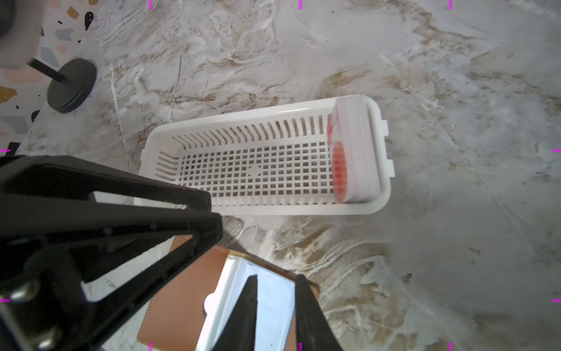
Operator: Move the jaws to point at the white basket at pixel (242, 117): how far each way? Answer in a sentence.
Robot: Move the gripper 3.5 centimetres left and 4.1 centimetres up.
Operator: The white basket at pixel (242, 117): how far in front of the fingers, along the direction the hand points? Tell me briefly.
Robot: 16.1 centimetres along the approach axis.
